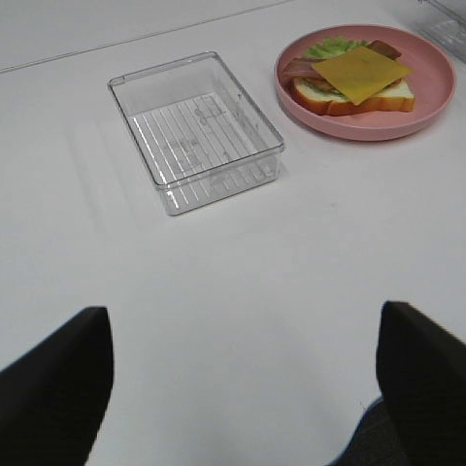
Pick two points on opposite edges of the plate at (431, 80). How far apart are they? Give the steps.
Real size ≈ 20.4 cm
Opposite edges: (275, 82), (454, 82)
Size in the image = 454 - 275 = 179 px
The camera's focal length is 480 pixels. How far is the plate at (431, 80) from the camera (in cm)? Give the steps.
Depth = focal length × real size / size in the image = 480 × 20.4 / 179 = 54.7 cm
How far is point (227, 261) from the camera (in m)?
0.434
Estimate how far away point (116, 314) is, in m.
0.403
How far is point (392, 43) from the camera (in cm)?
61.8
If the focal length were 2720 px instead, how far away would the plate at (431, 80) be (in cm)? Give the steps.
Depth = focal length × real size / size in the image = 2720 × 20.4 / 179 = 310.0 cm
